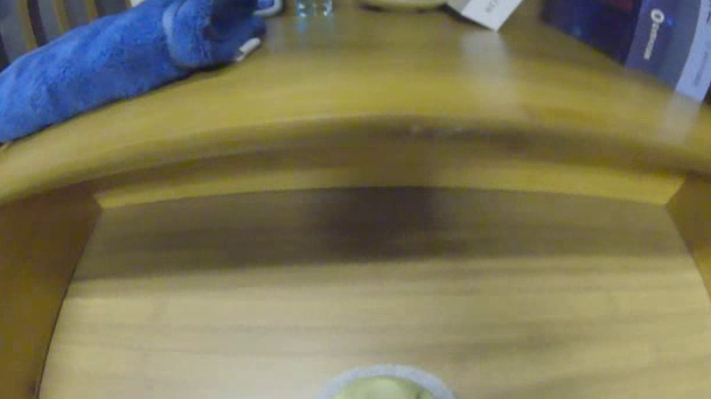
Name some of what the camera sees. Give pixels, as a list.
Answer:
- saucer (403, 4)
- rolled blue towel (123, 54)

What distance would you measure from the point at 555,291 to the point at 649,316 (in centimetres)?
7.4

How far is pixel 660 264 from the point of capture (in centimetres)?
21.7

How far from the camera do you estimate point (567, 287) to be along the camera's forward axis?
0.675 ft

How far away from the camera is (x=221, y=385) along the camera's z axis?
0.169 metres

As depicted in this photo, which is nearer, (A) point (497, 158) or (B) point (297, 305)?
(B) point (297, 305)

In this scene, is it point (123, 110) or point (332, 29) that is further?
point (332, 29)

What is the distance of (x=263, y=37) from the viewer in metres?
0.252

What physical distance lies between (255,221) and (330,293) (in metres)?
0.088

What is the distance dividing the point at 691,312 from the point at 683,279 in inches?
1.27

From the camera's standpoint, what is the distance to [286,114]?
0.137 meters

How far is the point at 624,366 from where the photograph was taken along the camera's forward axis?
16.0cm

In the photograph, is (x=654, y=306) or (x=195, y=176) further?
(x=195, y=176)

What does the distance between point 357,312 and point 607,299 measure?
6.29 inches

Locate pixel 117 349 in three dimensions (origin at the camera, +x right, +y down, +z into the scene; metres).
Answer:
(-0.152, 0.094, 0.187)

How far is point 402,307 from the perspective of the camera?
0.202 metres

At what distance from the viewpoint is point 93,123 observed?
0.540ft

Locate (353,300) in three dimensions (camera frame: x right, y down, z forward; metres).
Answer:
(-0.002, 0.064, 0.207)
